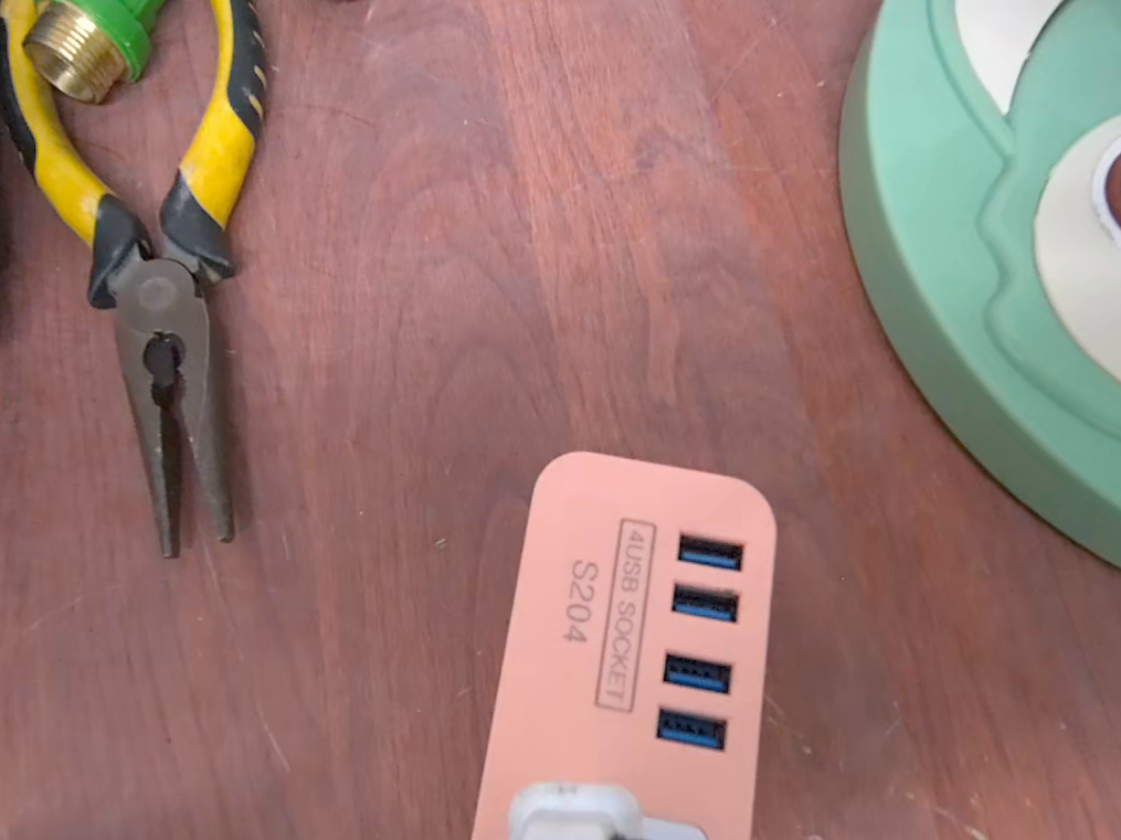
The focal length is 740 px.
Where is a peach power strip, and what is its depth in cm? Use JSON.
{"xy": [646, 567], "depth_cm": 15.5}
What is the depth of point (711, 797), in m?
0.140
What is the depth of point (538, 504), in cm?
16.2
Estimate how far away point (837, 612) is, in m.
0.179
